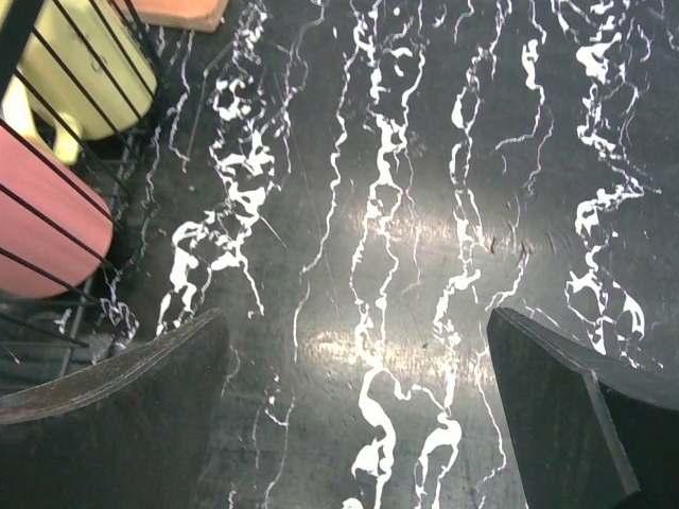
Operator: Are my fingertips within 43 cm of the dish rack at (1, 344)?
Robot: Yes.
